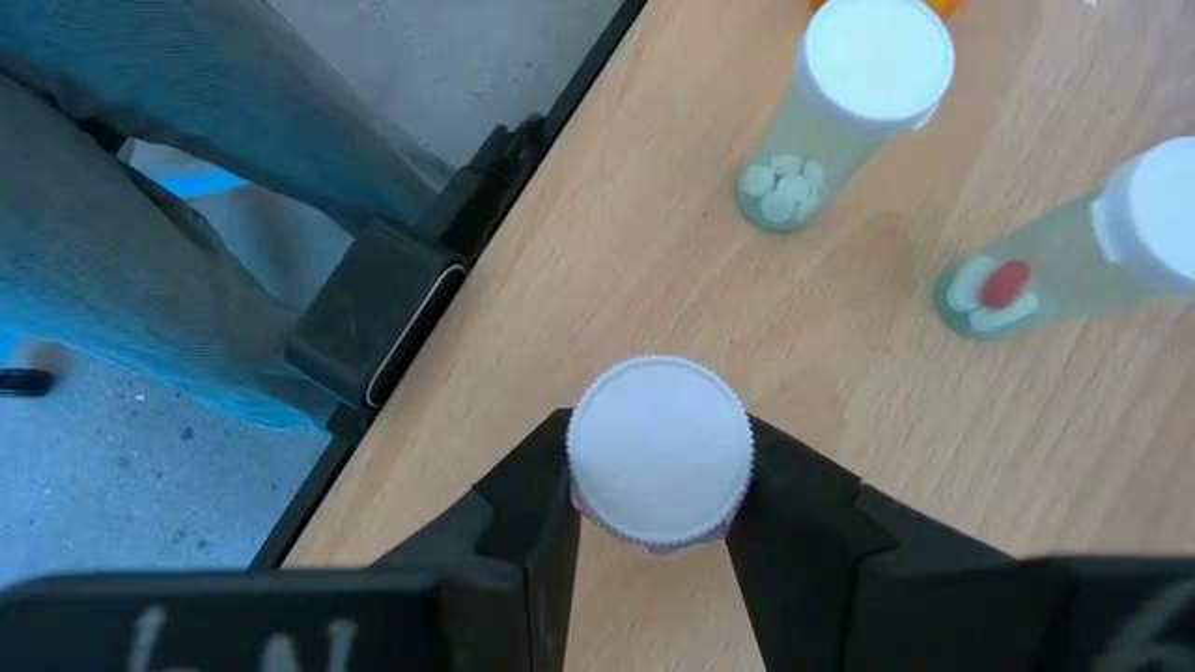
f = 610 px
If the camera's axes are x right, y down, z forward, what are the coordinates of the small white-capped bottle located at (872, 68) relative to the camera, in cm?
Answer: 4.8, -4.6, 10.4
